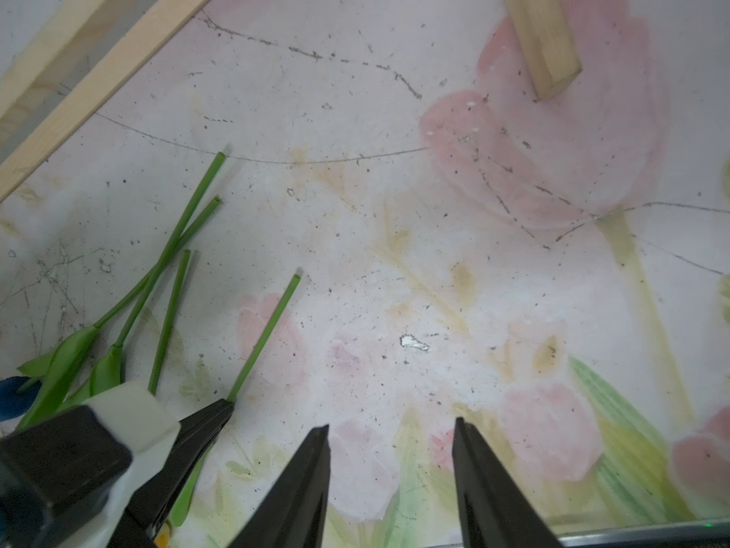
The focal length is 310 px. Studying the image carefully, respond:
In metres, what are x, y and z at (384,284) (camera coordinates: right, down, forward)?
(0.012, 0.006, 0.186)

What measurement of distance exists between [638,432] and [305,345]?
199 mm

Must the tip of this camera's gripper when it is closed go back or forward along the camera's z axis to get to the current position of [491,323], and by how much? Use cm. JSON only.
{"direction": "forward", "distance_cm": 7.3}

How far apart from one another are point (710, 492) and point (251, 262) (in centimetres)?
29.5

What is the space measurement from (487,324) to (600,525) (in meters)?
0.132

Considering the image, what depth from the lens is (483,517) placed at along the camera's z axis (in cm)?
6.8

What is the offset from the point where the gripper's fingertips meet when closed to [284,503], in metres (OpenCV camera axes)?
(-0.025, -0.004, -0.029)

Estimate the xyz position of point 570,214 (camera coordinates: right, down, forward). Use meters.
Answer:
(0.103, -0.028, 0.145)

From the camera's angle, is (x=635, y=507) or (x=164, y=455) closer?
(x=164, y=455)

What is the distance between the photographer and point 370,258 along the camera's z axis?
0.610 ft

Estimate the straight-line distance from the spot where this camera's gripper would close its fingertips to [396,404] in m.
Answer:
0.109

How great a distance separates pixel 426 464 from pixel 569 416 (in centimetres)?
9.3

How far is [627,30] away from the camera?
0.403ft

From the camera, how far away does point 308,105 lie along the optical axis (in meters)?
0.179

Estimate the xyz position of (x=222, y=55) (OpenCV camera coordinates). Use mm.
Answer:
(-85, -124, 190)

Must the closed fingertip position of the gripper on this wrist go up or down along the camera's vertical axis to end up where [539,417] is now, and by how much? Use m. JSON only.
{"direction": "down", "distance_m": 0.028}

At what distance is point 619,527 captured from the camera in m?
0.169

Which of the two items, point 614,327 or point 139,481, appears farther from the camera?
point 614,327

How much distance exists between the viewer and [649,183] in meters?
0.131

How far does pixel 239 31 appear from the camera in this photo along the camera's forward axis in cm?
18.4

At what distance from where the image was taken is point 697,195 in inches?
4.98

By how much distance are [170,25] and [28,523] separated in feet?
0.732

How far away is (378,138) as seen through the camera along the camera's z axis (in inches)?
6.67

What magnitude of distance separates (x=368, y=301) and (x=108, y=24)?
0.642 feet

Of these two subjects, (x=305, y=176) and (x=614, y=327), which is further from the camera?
(x=305, y=176)
